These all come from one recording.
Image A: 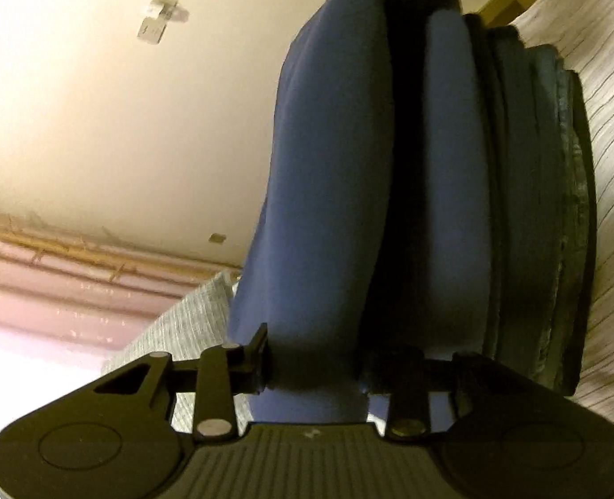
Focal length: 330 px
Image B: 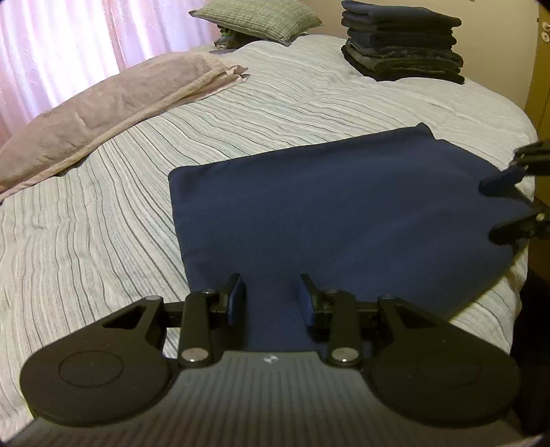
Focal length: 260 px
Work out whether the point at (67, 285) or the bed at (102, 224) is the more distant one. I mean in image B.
Between the point at (67, 285) and the bed at (102, 224), the greater distance from the camera belongs to the bed at (102, 224).

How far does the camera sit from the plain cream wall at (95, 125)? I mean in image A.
From the lens, the plain cream wall at (95, 125) is about 1.104 m away.

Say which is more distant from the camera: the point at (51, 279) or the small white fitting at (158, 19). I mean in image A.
Depth comparison of the point at (51, 279) and the small white fitting at (158, 19): the farther is the point at (51, 279).

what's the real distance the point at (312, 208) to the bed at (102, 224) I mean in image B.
Going straight from the point at (312, 208) to the bed at (102, 224) covers 0.235 m.

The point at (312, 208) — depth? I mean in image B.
The estimated depth of the point at (312, 208) from the camera is 0.180 m.

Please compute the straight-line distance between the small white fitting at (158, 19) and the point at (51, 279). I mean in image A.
In the real scene, the small white fitting at (158, 19) and the point at (51, 279) are separated by 1.245 m, point to point.

